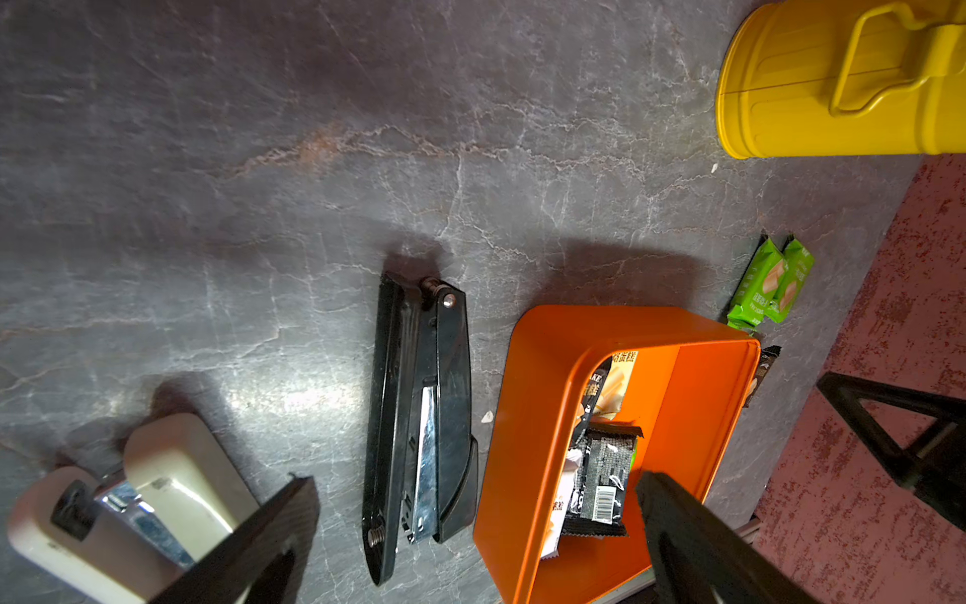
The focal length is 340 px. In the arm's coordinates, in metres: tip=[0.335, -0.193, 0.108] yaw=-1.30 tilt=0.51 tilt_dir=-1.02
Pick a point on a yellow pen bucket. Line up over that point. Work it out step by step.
Yellow pen bucket: pixel (843, 76)
Spot straight below the gripper: (410, 380)
Error right in the image ≈ 0.226 m
Error up in the image ≈ 0.123 m
Image right, in the arm's axes = (cos(yaw), sin(yaw)) = (cos(-1.30), sin(-1.30)) = (0.267, -0.964)
Image up, in the arm's axes = (-sin(yaw), cos(yaw)) = (0.964, 0.267)
Move = error right · image right + error up · image up = 0.226 · (0.267, -0.964) + 0.123 · (0.964, 0.267) = (0.179, -0.185) m
Goal = tip + move = (0.335, -0.193) + (0.179, -0.185) = (0.514, -0.378) m
Distance to move = √(0.179² + (-0.185)²) = 0.257 m
Lined up before moving (within 0.02 m)? 0.257 ≥ 0.02, so no
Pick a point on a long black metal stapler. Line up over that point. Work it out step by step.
Long black metal stapler: pixel (424, 451)
Spot straight below the gripper: (410, 380)
Error right in the image ≈ 0.008 m
Error up in the image ≈ -0.048 m
Image right, in the arm's axes = (cos(yaw), sin(yaw)) = (cos(-1.30), sin(-1.30)) = (0.267, -0.964)
Image up, in the arm's axes = (-sin(yaw), cos(yaw)) = (0.964, 0.267)
Move = error right · image right + error up · image up = 0.008 · (0.267, -0.964) + (-0.048) · (0.964, 0.267) = (-0.044, -0.021) m
Goal = tip + move = (0.335, -0.193) + (-0.044, -0.021) = (0.291, -0.214) m
Distance to move = √((-0.044)² + (-0.021)²) = 0.049 m
Lined up before moving (within 0.02 m)? 0.049 ≥ 0.02, so no
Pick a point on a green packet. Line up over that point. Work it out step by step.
Green packet: pixel (800, 260)
Spot straight below the gripper: (410, 380)
Error right in the image ≈ 0.405 m
Error up in the image ≈ 0.002 m
Image right, in the arm's axes = (cos(yaw), sin(yaw)) = (cos(-1.30), sin(-1.30)) = (0.267, -0.964)
Image up, in the arm's axes = (-sin(yaw), cos(yaw)) = (0.964, 0.267)
Move = error right · image right + error up · image up = 0.405 · (0.267, -0.964) + 0.002 · (0.964, 0.267) = (0.110, -0.390) m
Goal = tip + move = (0.335, -0.193) + (0.110, -0.390) = (0.445, -0.583) m
Distance to move = √(0.110² + (-0.390)²) = 0.405 m
Lined up before moving (within 0.02 m)? 0.405 ≥ 0.02, so no
